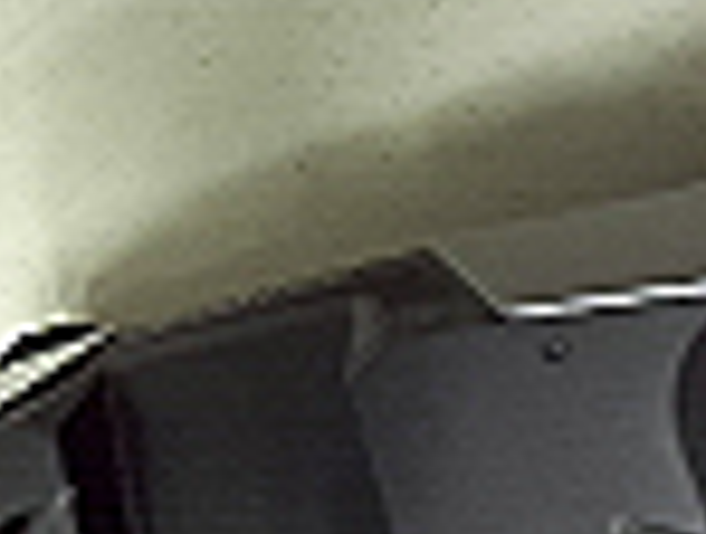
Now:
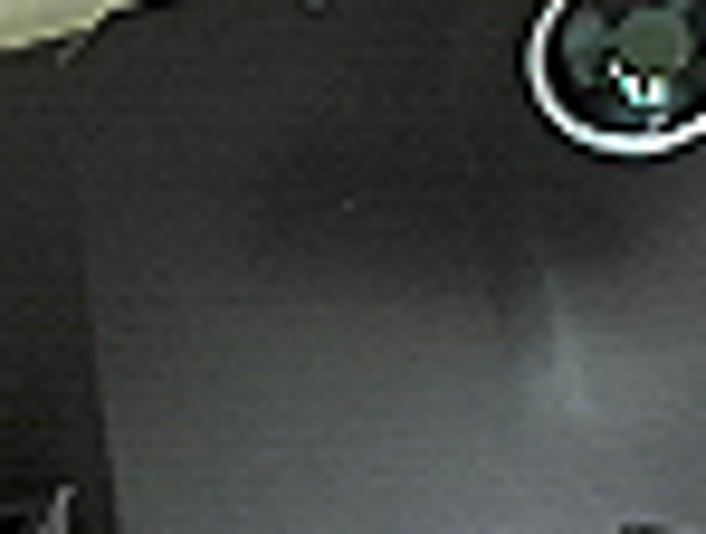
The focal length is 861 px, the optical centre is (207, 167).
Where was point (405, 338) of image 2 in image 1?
out of view
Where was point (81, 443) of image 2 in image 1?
out of view
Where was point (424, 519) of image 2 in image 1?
out of view
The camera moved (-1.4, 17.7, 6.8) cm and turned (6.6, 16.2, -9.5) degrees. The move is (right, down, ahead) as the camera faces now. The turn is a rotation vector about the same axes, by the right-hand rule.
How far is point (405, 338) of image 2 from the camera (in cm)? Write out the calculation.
Same point in image 1: out of view, so can't triangulate
Depth ~ 24.8 cm
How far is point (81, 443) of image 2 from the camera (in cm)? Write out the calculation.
Same point in image 1: out of view, so can't triangulate
Depth ~ 30.5 cm
